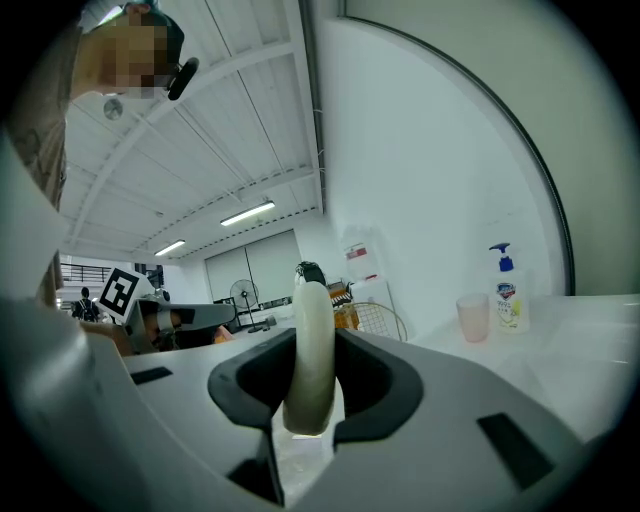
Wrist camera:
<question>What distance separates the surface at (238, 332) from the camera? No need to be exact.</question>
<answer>379 centimetres</answer>
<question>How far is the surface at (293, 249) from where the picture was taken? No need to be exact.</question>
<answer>461 centimetres</answer>
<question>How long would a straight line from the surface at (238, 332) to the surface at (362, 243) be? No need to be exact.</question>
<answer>443 centimetres</answer>
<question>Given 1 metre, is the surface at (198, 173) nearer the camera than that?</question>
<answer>Nope</answer>
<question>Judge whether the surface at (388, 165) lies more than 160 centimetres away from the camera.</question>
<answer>Nope</answer>
